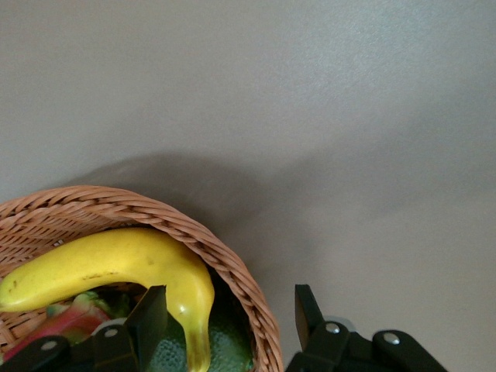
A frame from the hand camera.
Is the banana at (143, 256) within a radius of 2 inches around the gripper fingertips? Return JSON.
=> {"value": false}
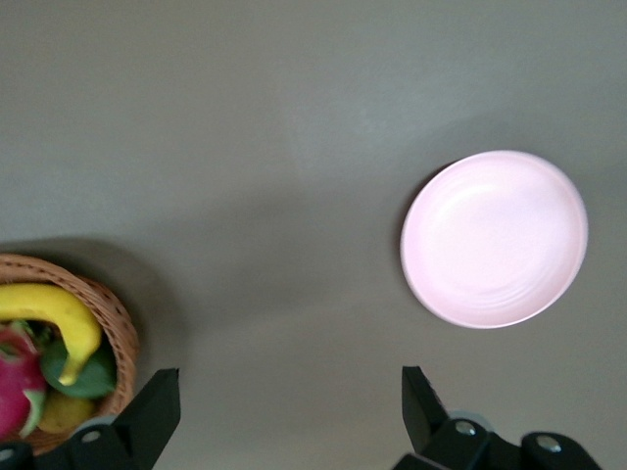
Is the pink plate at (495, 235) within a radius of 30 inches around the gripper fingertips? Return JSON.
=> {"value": true}
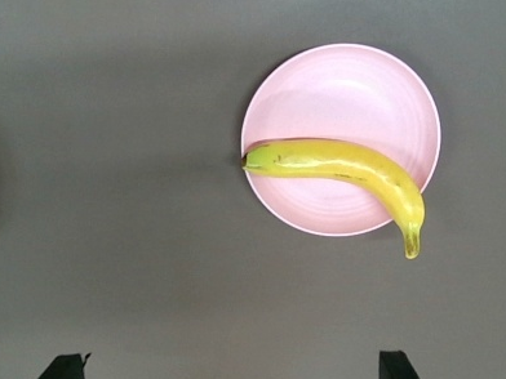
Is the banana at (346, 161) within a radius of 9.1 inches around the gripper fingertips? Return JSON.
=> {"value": false}
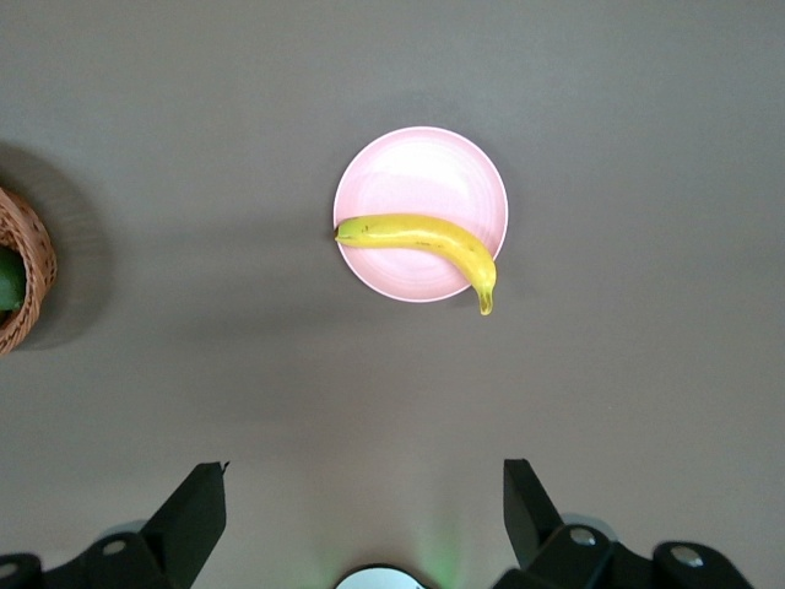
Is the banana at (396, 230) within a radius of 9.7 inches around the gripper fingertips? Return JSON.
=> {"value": false}
